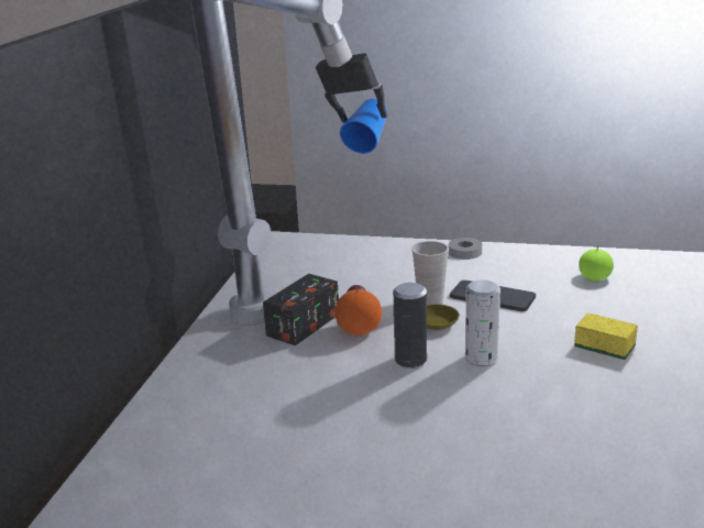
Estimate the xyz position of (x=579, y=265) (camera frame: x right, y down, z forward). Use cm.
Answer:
(43.5, 0.3, 159.6)

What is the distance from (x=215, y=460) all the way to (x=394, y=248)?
2.482 ft

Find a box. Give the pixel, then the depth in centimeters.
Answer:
[300, 308], 141.4 centimeters

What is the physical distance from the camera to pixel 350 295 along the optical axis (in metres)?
1.427

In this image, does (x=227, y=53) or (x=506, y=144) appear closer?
(x=227, y=53)

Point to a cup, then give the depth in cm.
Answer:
(361, 133), 174.1 cm

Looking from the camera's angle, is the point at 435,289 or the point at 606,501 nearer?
the point at 606,501

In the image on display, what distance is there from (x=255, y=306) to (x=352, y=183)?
691 millimetres

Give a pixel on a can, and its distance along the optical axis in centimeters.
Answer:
(409, 325), 130.7 centimeters

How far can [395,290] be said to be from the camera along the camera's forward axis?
130.6 cm

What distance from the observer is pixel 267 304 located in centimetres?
142.5

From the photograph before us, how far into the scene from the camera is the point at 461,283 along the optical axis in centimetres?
159.8

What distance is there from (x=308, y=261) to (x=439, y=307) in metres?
0.358

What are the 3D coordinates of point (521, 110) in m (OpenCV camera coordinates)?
(0.393, -0.355, 1.924)

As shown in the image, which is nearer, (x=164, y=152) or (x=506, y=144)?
(x=164, y=152)

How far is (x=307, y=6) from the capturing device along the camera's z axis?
4.869 feet

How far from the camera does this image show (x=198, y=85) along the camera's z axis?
5.110 ft

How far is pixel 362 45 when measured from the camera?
1.943 metres

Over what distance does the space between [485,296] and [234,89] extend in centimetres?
51.9

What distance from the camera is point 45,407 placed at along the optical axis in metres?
1.123
